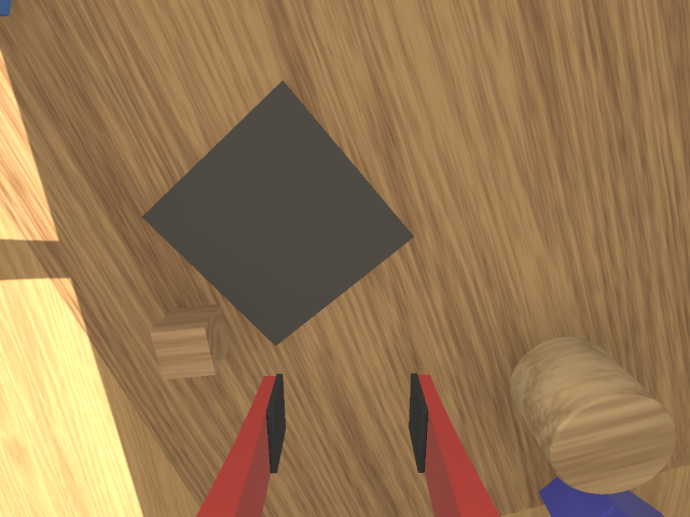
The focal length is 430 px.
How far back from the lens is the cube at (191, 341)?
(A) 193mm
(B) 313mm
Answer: A
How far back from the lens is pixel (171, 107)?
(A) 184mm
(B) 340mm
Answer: A
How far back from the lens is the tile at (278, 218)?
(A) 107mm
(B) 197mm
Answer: B
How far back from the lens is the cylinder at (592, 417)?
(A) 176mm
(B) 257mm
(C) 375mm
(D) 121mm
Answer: A
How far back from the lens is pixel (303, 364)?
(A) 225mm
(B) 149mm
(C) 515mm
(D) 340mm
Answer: A
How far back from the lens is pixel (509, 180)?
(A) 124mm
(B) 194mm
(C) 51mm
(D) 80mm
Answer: B
